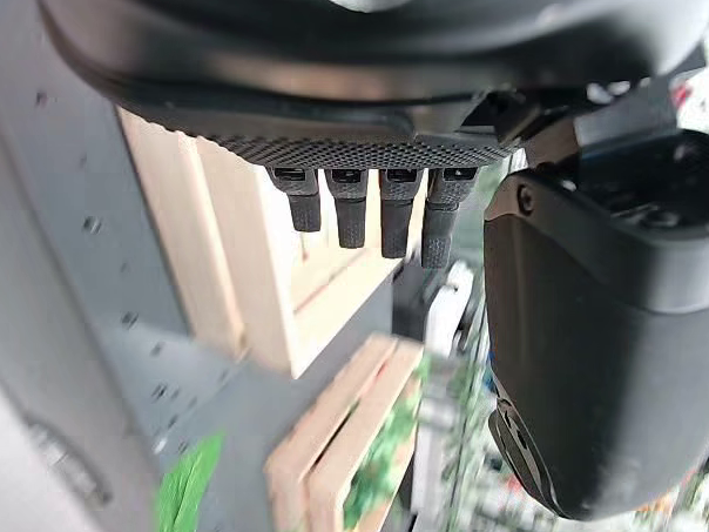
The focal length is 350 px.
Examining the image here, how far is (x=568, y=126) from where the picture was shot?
69 millimetres

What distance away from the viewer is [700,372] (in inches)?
2.70

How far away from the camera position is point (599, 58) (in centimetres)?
5.6

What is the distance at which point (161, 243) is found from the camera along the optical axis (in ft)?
1.070

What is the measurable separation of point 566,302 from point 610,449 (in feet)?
0.116

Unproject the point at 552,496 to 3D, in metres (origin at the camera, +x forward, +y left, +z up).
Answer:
(0.093, -0.053, -0.062)

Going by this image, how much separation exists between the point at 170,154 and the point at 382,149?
0.798ft

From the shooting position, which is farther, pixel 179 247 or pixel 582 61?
pixel 179 247

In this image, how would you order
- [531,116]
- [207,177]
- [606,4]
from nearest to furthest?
[606,4]
[531,116]
[207,177]

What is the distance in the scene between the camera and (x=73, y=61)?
6.2 cm

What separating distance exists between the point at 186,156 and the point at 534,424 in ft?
0.890

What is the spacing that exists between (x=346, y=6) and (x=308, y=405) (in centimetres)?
65.1

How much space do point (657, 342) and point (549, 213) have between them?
0.032 metres

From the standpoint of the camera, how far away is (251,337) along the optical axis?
0.335 metres

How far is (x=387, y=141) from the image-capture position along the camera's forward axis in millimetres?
75

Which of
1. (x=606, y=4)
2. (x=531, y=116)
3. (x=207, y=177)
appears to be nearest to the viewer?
(x=606, y=4)

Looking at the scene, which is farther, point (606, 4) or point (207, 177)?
point (207, 177)

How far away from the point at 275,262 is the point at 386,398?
456 millimetres

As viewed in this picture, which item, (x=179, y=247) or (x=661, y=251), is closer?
(x=661, y=251)

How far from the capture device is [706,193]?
0.211 ft

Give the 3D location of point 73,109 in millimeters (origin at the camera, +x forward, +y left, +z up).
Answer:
(256, 194, 107)

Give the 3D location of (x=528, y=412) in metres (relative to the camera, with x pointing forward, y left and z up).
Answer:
(0.096, -0.048, -0.040)

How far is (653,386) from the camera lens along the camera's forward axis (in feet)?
0.230
